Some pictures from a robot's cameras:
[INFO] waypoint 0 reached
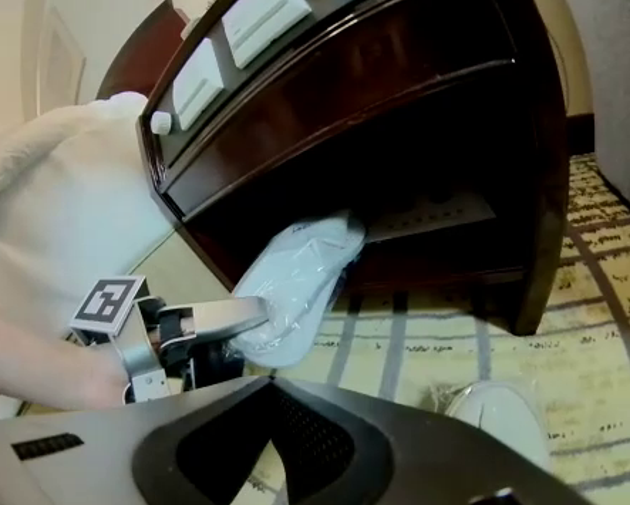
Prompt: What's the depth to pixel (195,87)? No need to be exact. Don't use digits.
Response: Nineteen centimetres.

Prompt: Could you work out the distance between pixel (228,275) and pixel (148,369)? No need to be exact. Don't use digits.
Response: Twenty-eight centimetres.

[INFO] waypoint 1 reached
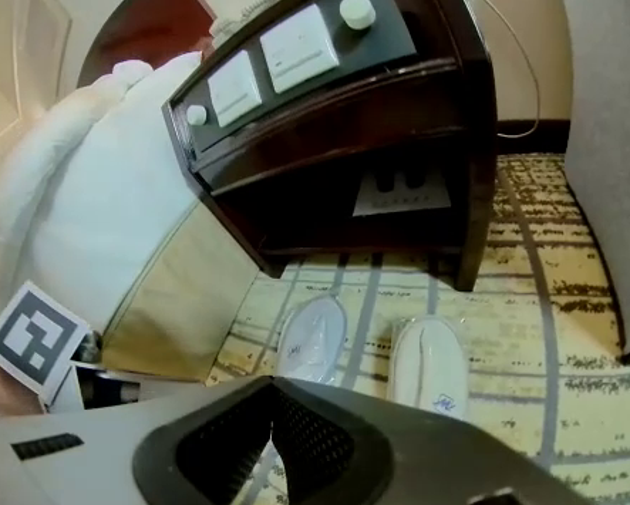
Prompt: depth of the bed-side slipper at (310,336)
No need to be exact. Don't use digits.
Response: Thirty-eight centimetres.

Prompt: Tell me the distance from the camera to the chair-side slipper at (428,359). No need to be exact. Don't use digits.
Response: Twenty-nine centimetres.

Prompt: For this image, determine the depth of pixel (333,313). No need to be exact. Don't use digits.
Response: Forty-two centimetres.

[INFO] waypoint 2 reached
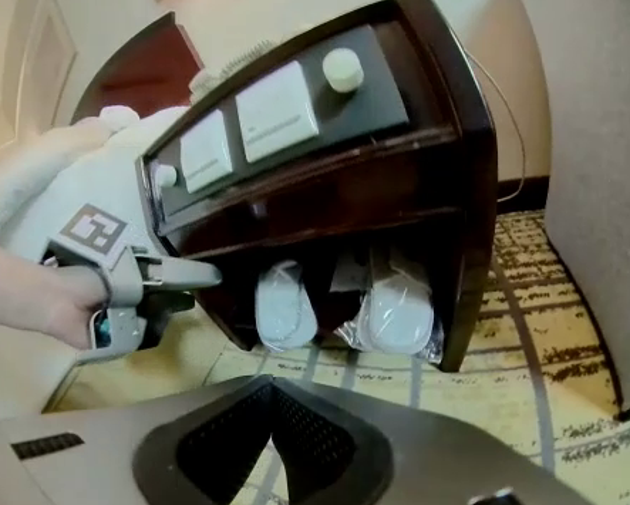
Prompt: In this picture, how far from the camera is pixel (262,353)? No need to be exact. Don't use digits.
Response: Forty-nine centimetres.

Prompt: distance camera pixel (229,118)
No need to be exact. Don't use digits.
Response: Twenty-four centimetres.

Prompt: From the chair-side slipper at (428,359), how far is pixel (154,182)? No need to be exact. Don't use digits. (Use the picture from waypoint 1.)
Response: Fifty-eight centimetres.

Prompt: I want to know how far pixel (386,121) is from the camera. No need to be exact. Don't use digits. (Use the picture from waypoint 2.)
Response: Eighteen centimetres.

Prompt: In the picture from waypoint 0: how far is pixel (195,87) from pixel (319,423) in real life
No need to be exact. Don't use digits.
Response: Thirty-two centimetres.

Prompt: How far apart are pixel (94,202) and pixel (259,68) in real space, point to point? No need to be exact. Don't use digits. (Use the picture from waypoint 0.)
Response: Thirty-three centimetres.

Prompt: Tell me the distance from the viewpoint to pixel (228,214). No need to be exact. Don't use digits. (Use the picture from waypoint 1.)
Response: Forty-six centimetres.

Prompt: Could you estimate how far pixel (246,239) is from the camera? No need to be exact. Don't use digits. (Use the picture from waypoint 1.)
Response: Fifty-one centimetres.

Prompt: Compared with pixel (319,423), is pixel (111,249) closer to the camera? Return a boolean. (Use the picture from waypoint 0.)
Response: False

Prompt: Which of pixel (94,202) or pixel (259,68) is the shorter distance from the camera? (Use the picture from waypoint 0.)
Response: Pixel (259,68).

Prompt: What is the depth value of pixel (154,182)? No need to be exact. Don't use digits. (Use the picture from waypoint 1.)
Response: Thirty-five centimetres.

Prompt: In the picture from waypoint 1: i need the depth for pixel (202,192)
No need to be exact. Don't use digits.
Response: Forty-two centimetres.

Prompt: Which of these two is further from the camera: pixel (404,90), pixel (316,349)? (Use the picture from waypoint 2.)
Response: Pixel (316,349).

